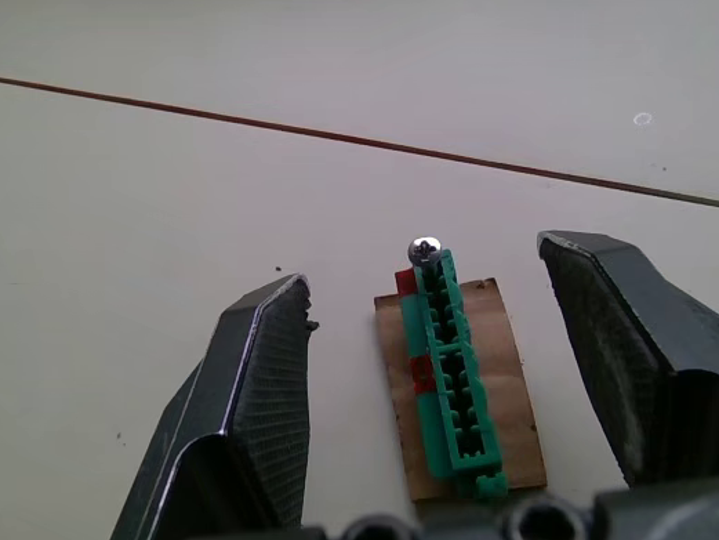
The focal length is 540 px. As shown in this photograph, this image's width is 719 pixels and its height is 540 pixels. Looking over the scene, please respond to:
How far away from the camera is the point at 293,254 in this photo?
120mm

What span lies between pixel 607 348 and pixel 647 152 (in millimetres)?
74

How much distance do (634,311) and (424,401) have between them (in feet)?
0.13

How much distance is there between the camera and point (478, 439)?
0.09 meters

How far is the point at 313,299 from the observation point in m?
0.11

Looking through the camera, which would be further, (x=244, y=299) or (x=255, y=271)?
(x=255, y=271)

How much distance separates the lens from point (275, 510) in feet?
0.24

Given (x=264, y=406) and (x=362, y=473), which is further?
(x=362, y=473)

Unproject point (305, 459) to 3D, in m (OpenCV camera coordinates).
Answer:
(-0.009, 0.032, 0.093)

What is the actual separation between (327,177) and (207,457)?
8.4 cm

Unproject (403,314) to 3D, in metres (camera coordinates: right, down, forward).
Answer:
(0.008, 0.008, 0.103)

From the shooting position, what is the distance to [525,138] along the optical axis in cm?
13.5

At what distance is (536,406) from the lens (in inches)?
3.84

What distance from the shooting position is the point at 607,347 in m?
0.08

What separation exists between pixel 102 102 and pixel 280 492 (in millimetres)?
130

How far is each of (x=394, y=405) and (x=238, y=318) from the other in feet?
0.12

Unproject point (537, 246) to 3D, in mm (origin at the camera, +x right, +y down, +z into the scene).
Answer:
(36, -5, 108)

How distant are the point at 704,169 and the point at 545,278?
52 millimetres

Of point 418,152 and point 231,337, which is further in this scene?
point 418,152

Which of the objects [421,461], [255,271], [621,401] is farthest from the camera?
[255,271]

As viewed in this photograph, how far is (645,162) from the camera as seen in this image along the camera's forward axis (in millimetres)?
127

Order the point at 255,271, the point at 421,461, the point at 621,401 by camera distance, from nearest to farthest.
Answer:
the point at 621,401 → the point at 421,461 → the point at 255,271

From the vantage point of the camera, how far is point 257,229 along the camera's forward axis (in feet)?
0.41
